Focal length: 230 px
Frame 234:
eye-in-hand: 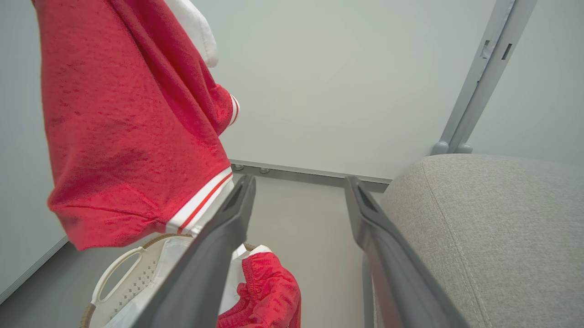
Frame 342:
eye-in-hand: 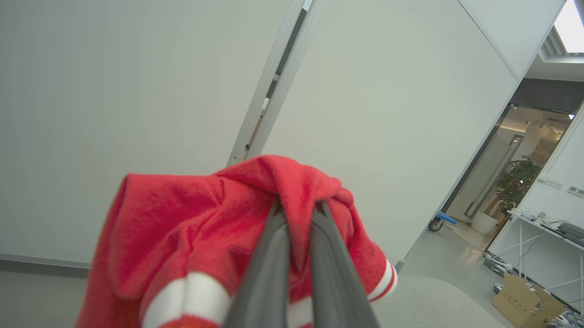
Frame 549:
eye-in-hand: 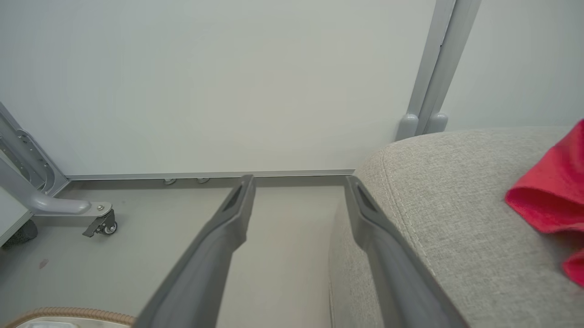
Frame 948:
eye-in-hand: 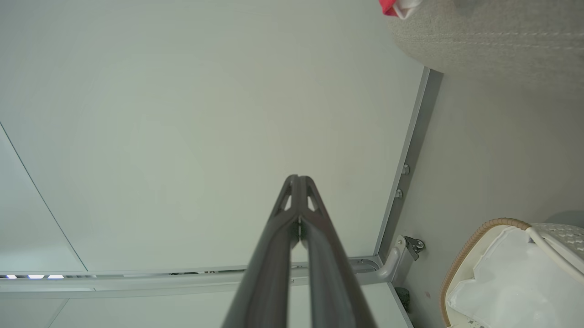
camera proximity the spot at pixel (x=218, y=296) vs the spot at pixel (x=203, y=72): The spot at pixel (x=203, y=72)
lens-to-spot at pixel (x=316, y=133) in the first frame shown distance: 692 mm
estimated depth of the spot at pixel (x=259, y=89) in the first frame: 645 mm
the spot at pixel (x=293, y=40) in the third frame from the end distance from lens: 580 mm
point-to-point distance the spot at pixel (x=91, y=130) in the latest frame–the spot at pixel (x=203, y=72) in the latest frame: 356 mm
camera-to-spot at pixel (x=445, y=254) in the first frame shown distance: 252 mm
